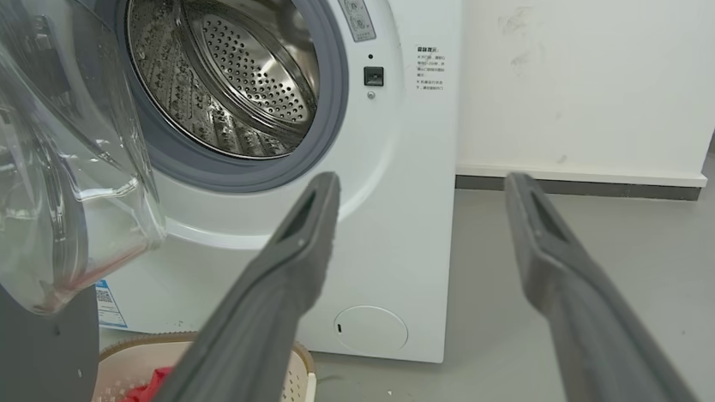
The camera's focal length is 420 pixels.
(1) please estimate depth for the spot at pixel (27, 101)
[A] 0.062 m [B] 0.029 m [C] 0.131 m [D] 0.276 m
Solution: D
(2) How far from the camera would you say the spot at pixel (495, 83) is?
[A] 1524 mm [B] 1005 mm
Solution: B
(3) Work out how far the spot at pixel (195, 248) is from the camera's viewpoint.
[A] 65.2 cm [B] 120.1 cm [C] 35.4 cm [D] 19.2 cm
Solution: A
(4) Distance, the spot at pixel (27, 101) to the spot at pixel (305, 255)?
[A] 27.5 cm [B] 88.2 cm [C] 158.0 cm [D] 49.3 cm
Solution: A
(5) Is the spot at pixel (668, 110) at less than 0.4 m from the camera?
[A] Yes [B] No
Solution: B
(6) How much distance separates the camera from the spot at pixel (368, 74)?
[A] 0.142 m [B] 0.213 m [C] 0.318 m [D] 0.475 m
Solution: D
